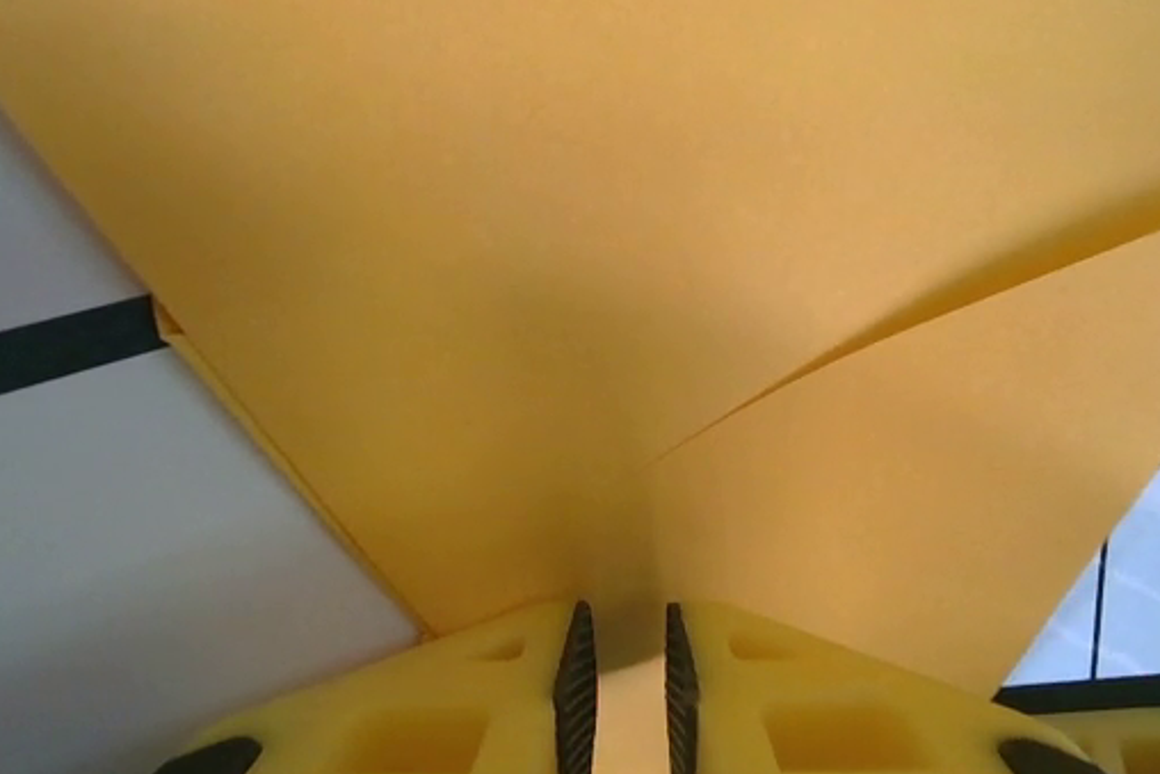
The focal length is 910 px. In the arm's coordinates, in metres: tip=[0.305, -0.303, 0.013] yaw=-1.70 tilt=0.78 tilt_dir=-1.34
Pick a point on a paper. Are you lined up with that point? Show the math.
Paper: pixel (519, 110)
Going straight down, the gripper lands at: (627, 639)
Offset right in the image ~ -0.013 m
Offset up in the image ~ 0.054 m
Image right, in the arm's axes = (cos(yaw), sin(yaw)) = (cos(-1.70), sin(-1.70)) = (-0.129, -0.992)
Image up, in the arm's axes = (-sin(yaw), cos(yaw)) = (0.992, -0.129)
Move = offset right * image right + offset up * image up = -0.013 * (-0.129, -0.992) + 0.054 * (0.992, -0.129) = (0.055, 0.006) m
Goal = tip + move = (0.305, -0.303) + (0.055, 0.006) = (0.360, -0.297) m
Distance to move = sqrt(0.055**2 + 0.006**2) = 0.055 m
Lined up (within 0.02 m)? 0.055 >= 0.02, so no
